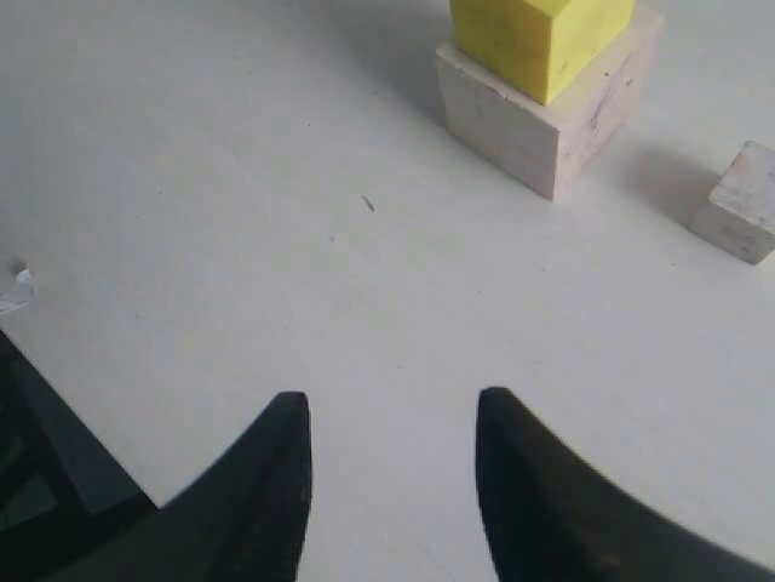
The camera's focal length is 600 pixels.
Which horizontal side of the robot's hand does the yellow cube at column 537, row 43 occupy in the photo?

Right.

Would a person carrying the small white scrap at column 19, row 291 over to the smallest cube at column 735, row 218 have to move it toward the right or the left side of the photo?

Right.

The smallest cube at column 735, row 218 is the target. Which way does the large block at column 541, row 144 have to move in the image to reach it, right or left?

Right.

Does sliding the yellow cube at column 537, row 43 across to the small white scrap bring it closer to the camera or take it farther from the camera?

Farther.

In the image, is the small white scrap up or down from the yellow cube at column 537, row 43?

Down.

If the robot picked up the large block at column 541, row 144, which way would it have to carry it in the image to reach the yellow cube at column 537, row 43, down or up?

Up.

